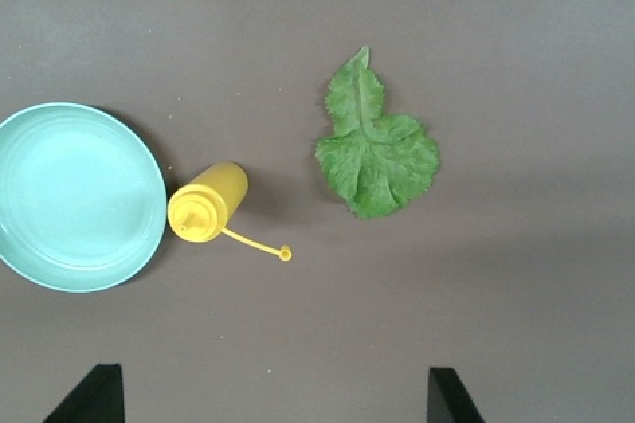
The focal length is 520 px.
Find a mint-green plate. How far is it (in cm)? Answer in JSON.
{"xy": [67, 188], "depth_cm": 54.4}
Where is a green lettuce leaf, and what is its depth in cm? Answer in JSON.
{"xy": [379, 160], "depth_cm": 53.5}
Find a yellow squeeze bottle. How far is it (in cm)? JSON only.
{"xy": [202, 207], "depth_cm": 39.8}
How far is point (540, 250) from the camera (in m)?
0.566
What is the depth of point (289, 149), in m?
0.543
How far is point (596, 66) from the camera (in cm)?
52.6
